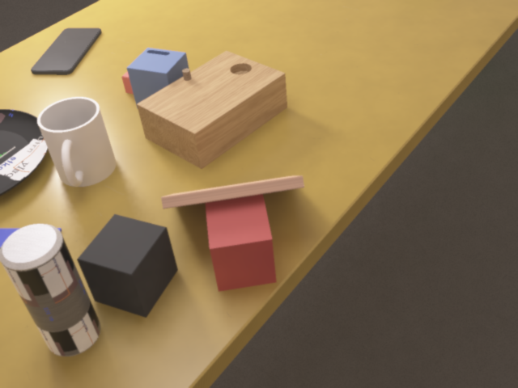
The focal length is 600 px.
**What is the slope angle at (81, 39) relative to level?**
0 degrees

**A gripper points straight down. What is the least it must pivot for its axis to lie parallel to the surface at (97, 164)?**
0 degrees

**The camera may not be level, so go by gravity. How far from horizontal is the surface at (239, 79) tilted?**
0 degrees

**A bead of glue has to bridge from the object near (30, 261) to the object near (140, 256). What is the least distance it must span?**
1.6 centimetres

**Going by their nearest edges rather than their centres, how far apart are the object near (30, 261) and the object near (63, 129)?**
17.0 centimetres

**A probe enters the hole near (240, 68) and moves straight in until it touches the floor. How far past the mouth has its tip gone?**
1.3 centimetres

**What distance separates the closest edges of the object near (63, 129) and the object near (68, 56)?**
22.6 centimetres

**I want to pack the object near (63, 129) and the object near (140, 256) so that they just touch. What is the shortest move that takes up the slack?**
11.6 centimetres

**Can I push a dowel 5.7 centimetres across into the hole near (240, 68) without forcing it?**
Nope

